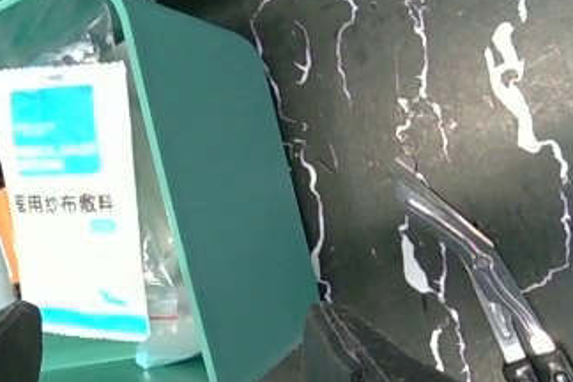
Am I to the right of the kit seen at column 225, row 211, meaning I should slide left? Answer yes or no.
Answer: no
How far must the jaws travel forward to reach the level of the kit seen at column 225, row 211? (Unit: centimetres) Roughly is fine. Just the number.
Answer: 8
